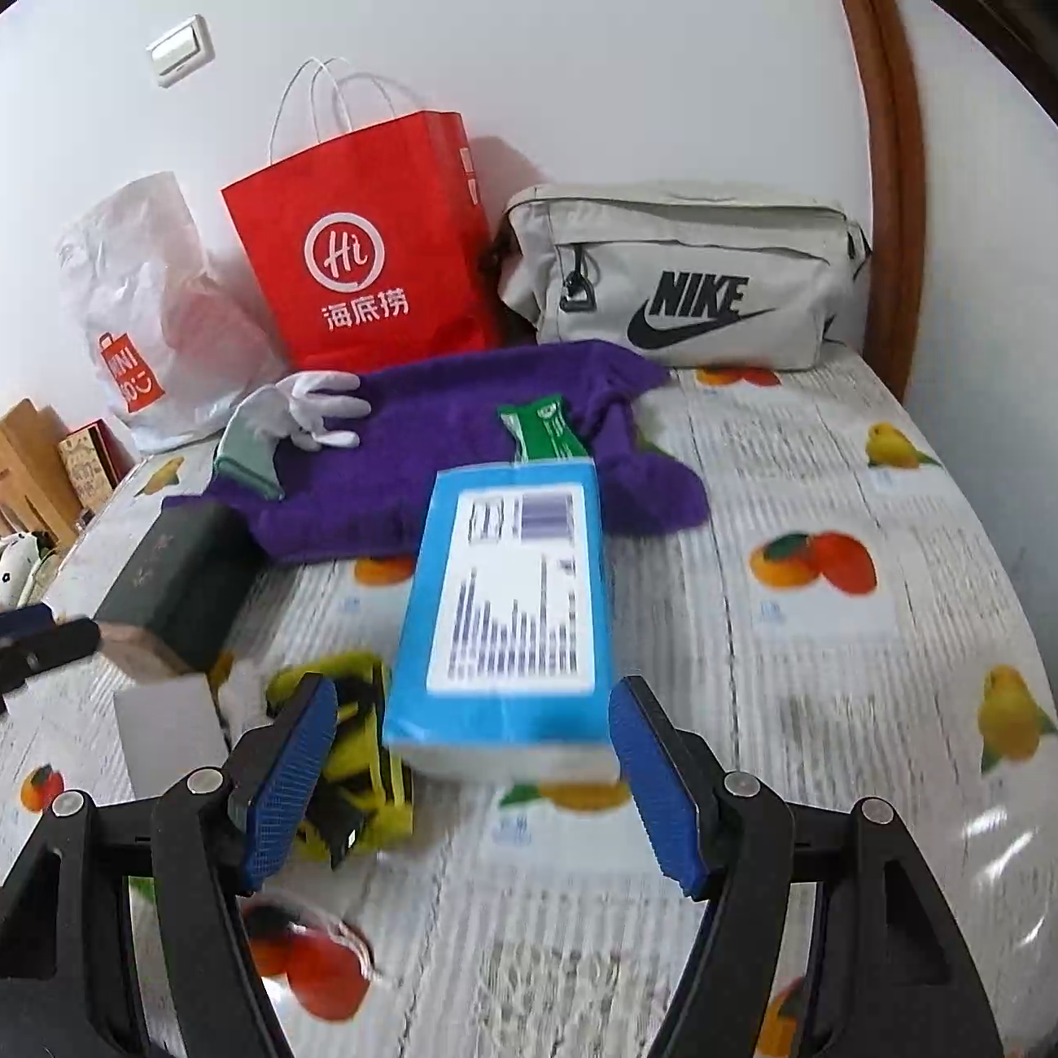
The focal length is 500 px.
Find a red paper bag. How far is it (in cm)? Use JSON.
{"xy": [365, 233], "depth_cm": 39.3}
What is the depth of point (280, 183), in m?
0.36
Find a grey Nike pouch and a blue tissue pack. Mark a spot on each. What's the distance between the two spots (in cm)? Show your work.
Grey Nike pouch: pixel (677, 273), depth ≈ 36.0 cm
Blue tissue pack: pixel (501, 684), depth ≈ 18.3 cm
Difference across the image ≈ 33.5 cm
Depth difference = 36.0 - 18.3 = 17.7 cm
Straight-line distance = √(difference across the image² + depth difference²) = √(33.5² + 17.7²) = 37.9 cm
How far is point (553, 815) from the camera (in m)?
0.19
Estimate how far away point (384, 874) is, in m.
0.19
